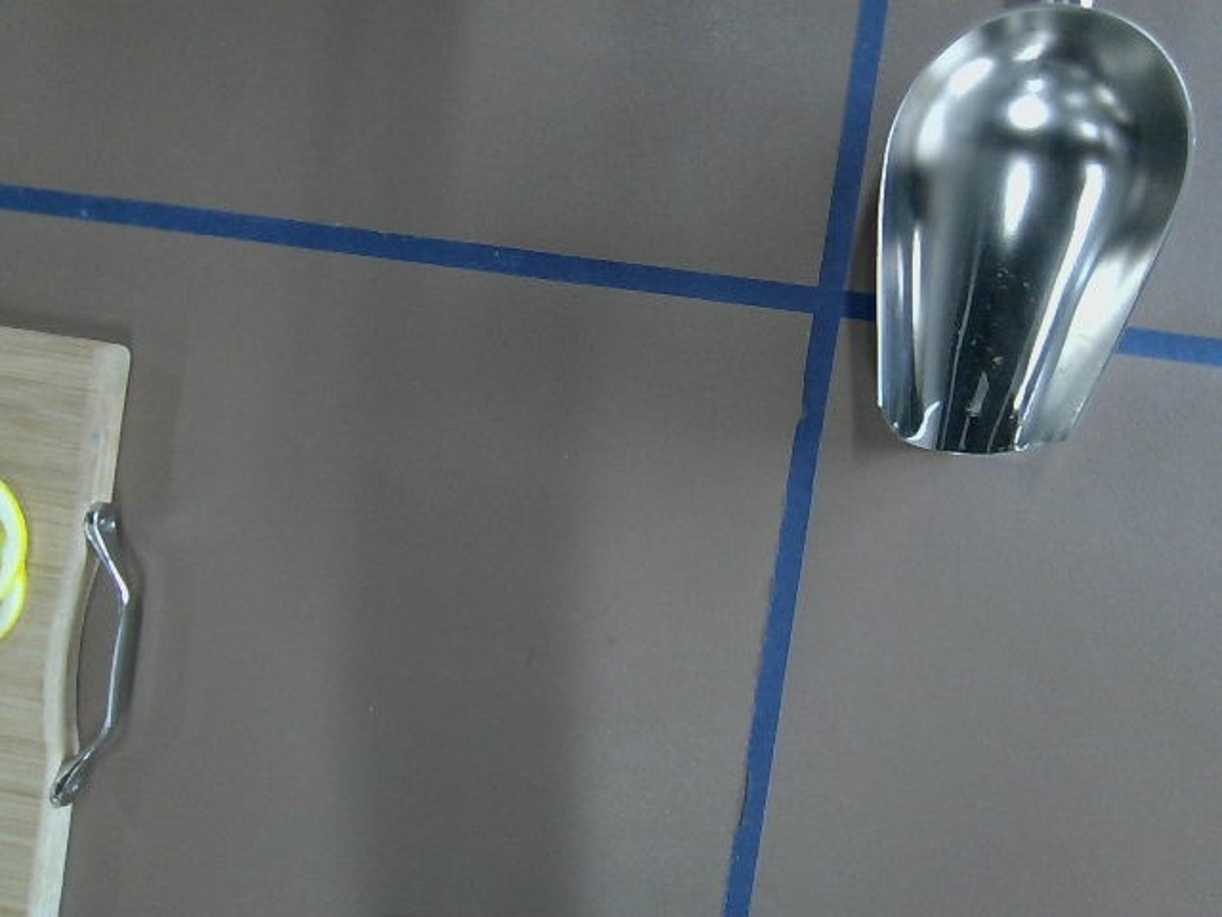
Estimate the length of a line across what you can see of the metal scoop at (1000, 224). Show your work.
Physical size ≈ 9.4 cm
Opposite edges: (879, 181), (1147, 277)
Size in pixels = sqrt((1147 - 879)^2 + (277 - 181)^2) = 285 px
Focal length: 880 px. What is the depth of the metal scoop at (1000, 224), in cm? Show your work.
Distance = focal length * physical size / size in pixels = 880 * 9.4 / 285 = 29.0 cm
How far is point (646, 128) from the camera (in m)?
0.329
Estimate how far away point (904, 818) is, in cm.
33.7
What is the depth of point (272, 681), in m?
0.346
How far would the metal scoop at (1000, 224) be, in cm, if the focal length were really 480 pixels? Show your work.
Distance = focal length * physical size / size in pixels = 480 * 9.4 / 285 = 15.8 cm
